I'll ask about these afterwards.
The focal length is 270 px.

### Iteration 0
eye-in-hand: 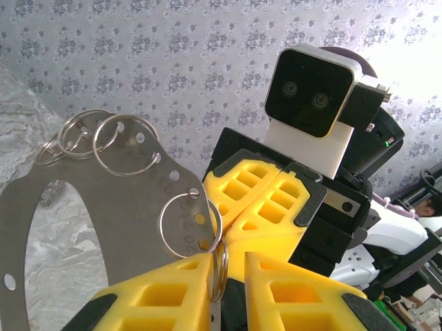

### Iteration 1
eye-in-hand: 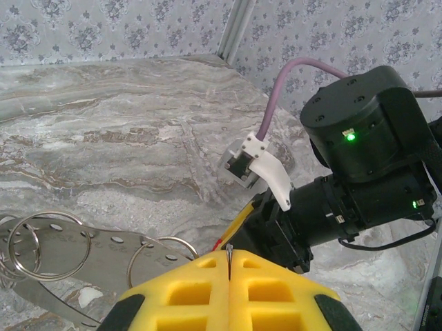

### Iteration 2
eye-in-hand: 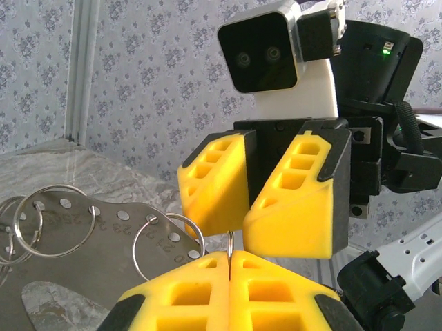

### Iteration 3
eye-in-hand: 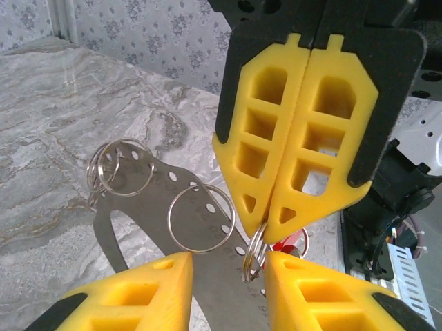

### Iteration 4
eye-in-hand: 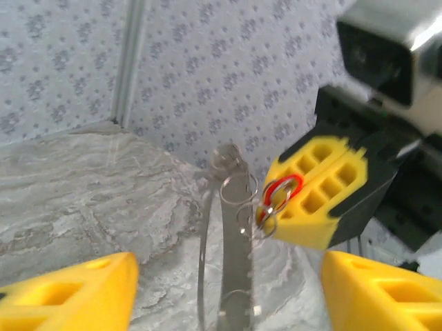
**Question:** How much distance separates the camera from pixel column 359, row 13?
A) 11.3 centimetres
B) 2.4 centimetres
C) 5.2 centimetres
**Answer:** A

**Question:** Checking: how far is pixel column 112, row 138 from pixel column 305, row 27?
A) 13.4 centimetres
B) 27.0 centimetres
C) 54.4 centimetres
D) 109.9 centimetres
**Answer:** C

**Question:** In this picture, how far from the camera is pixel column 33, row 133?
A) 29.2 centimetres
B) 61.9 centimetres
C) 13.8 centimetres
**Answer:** B

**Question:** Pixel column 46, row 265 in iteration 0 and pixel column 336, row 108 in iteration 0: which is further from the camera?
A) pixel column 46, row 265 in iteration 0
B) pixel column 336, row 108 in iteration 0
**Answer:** A

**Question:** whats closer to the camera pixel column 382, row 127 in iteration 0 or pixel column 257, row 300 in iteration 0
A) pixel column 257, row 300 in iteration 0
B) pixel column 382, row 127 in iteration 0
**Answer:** A

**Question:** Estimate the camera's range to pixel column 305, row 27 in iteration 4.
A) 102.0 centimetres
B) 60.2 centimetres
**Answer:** B

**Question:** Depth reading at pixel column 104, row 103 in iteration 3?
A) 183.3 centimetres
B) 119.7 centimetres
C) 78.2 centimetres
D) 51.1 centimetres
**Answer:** D

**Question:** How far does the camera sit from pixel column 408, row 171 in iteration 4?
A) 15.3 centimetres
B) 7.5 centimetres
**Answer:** A

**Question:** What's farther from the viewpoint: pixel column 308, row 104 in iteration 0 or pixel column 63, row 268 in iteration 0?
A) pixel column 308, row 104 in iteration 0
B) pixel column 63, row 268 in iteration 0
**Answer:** B

